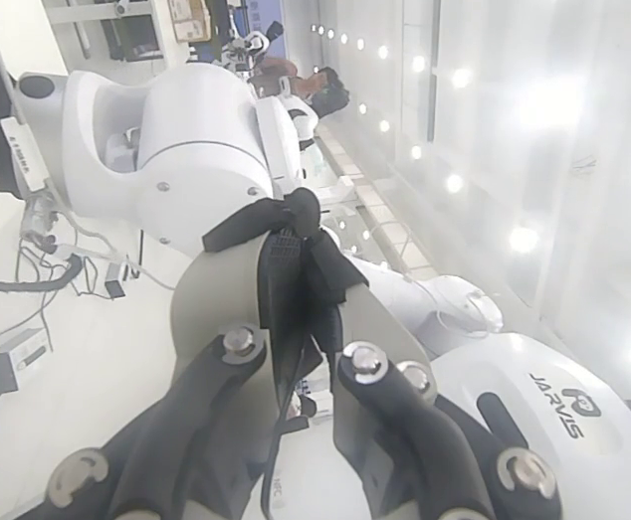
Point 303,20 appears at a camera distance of 6762 millimeters.
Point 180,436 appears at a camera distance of 77 millimeters.
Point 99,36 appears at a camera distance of 2780 millimeters.
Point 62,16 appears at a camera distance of 1990 millimeters.
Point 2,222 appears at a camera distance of 484 millimeters.
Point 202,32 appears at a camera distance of 2320 millimeters.
